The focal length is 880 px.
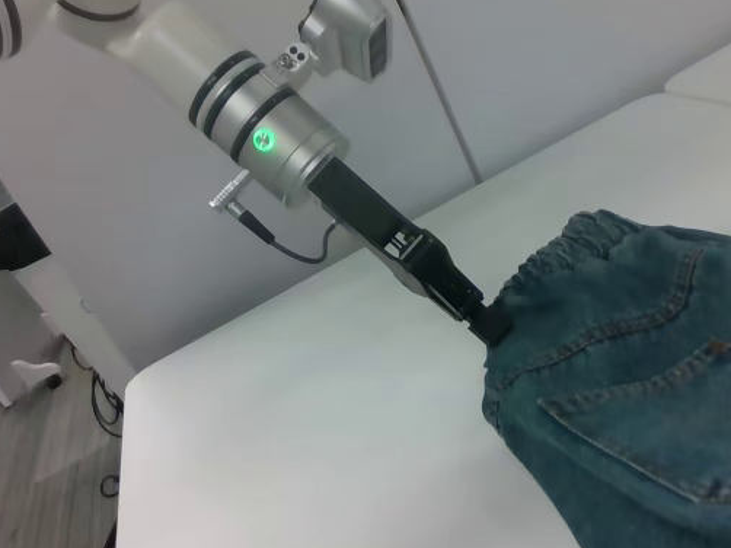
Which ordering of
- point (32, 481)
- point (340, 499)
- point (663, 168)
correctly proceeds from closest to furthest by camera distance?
point (340, 499) < point (663, 168) < point (32, 481)

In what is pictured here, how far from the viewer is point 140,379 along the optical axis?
33.12 inches

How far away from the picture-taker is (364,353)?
67.6cm

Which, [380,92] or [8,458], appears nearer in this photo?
[380,92]

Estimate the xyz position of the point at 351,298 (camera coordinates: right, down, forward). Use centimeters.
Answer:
(-1.2, 2.1, 77.8)

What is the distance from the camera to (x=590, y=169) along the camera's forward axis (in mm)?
777

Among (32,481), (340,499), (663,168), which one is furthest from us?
(32,481)

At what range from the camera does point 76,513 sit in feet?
7.508

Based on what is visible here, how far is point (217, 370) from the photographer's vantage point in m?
0.777

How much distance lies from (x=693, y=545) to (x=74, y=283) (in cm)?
63.6

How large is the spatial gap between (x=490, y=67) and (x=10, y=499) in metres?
2.191

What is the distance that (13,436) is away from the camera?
114.72 inches

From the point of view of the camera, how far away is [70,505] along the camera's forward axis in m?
2.340

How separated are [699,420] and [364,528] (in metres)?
0.189

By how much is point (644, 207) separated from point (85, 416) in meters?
2.424

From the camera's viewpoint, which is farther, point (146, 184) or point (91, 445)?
point (91, 445)

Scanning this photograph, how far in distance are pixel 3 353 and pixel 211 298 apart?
8.416 feet

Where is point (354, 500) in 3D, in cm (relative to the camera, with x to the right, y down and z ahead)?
(-0.6, 13.4, 52.1)

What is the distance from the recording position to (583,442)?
0.443 meters

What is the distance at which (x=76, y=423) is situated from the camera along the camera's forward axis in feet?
9.089

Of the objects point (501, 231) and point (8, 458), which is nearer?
point (501, 231)

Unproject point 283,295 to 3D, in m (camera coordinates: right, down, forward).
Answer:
(-0.080, 0.021, 0.864)

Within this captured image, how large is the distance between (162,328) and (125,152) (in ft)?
0.594
